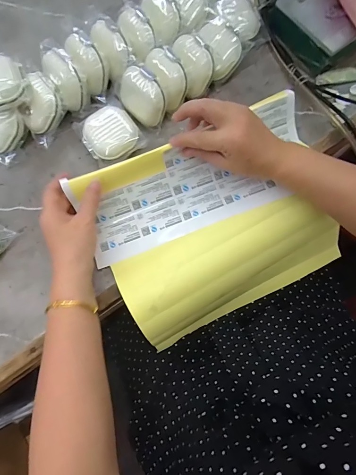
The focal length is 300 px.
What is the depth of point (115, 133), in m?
0.417
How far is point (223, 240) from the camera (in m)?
0.355
